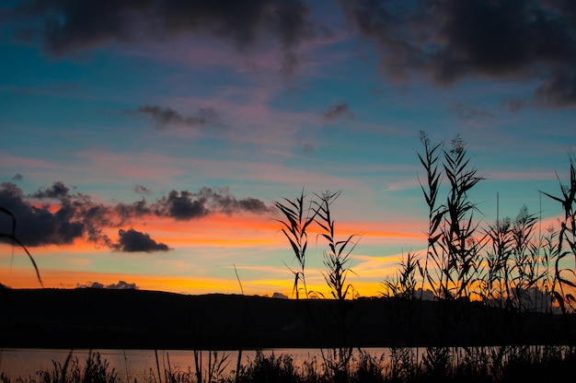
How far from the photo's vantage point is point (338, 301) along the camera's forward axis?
23.9 ft

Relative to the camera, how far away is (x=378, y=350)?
63562 mm

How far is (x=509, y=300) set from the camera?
7.53m

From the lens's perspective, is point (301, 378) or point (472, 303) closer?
point (472, 303)

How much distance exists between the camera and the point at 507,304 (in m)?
7.30

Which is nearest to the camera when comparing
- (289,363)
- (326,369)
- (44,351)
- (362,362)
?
(326,369)

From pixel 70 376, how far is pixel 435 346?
1090 cm

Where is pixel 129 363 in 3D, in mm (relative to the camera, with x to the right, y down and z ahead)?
(-10150, 10973, 35469)

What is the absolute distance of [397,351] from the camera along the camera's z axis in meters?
9.35

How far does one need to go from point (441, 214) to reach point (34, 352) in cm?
5022

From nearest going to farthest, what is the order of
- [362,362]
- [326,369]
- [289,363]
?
[326,369] < [362,362] < [289,363]

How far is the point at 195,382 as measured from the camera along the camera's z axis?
17.5 meters

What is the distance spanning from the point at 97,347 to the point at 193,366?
114 feet

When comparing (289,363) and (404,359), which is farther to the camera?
(289,363)

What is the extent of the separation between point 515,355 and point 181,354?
45.8m

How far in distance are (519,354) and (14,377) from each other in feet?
56.4

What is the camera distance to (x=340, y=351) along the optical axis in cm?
722

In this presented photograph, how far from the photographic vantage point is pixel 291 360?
1500cm

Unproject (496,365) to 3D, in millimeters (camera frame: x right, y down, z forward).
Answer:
(2450, 2049, 6520)

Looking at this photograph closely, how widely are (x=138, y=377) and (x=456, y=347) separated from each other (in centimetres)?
1966

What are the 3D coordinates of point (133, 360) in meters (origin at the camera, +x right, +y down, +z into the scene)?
(-10.78, 11.81, 38.81)

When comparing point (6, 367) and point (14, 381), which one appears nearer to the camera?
point (14, 381)

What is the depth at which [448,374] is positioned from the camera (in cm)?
727
